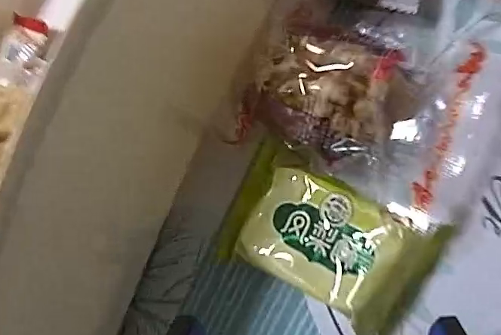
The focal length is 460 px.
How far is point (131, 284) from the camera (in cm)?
19.4
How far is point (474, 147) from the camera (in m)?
0.158
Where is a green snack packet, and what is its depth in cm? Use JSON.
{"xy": [307, 227], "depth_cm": 15.8}
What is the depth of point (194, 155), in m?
0.198
